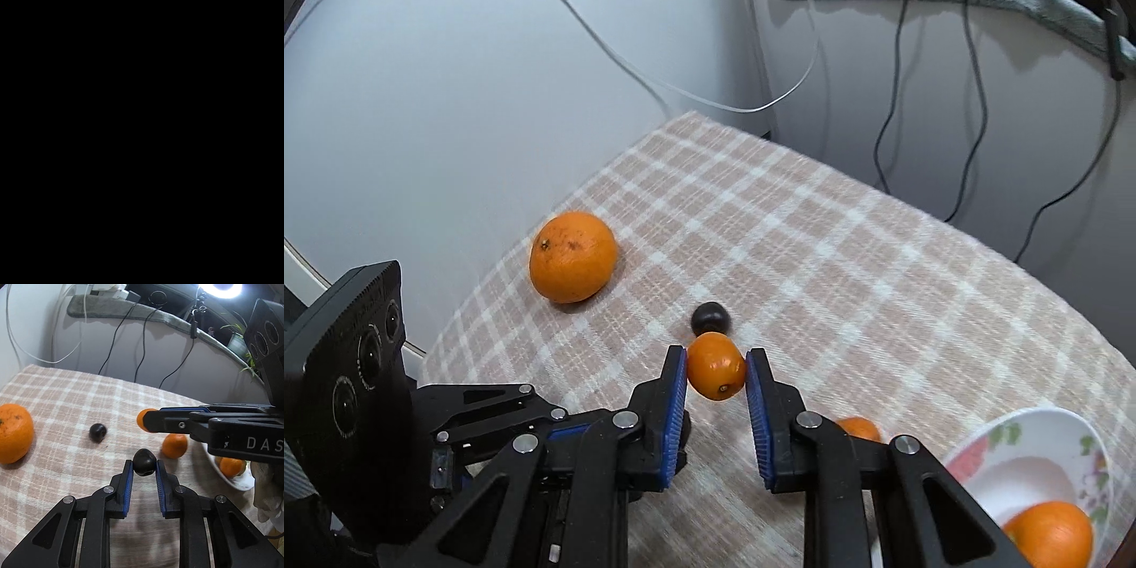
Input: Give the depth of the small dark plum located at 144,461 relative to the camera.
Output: Approximately 11.3 cm.
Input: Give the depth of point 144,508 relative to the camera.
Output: Approximately 12.9 cm.
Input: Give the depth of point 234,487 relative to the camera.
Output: Approximately 14.9 cm.
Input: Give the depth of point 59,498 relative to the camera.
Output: Approximately 10.4 cm.
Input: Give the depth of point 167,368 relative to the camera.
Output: Approximately 46.2 cm.
